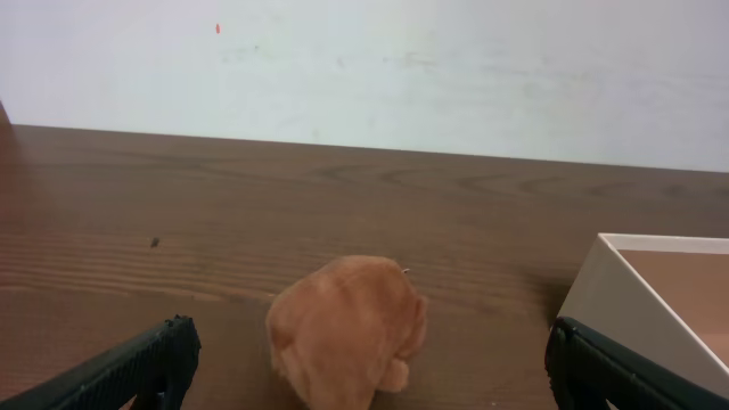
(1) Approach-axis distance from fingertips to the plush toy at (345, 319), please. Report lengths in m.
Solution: The forward offset of the plush toy at (345, 319) from the gripper's fingertips along the gripper's pointing direction is 0.092 metres.
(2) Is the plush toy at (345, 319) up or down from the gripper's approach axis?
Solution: In gripper coordinates, the vertical direction toward the plush toy at (345, 319) is down.
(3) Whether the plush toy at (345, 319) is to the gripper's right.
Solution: no
